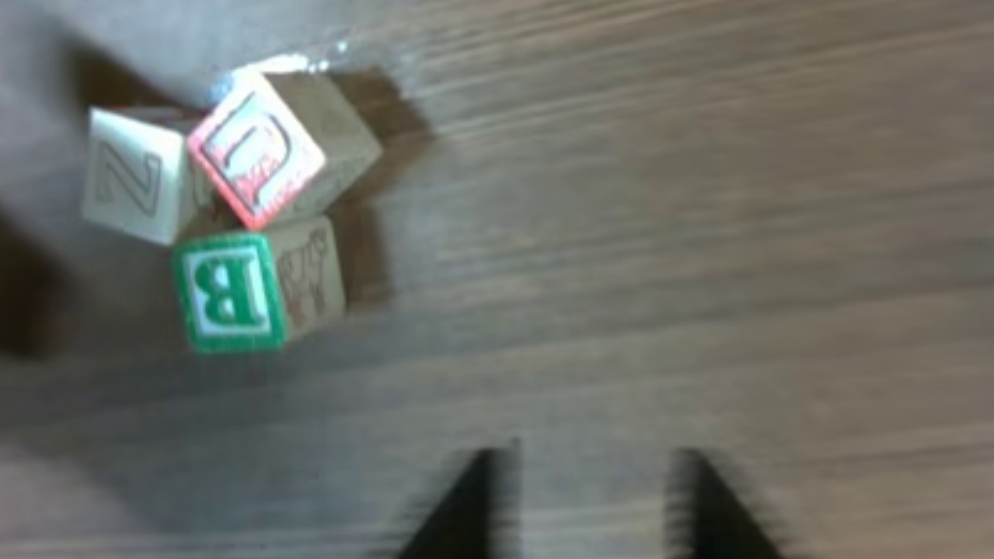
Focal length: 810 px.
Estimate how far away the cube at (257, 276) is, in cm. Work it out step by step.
Real size ≈ 3.0 cm
Edges: (250, 234), (271, 348)
Size in pixels = √((271 − 250)² + (348 − 234)²) = 116 px
Depth = focal length × real size / size in pixels = 810 × 3.0 / 116 = 20.9 cm
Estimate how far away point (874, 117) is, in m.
0.192
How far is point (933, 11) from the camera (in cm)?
18.6
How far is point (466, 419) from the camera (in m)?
0.227
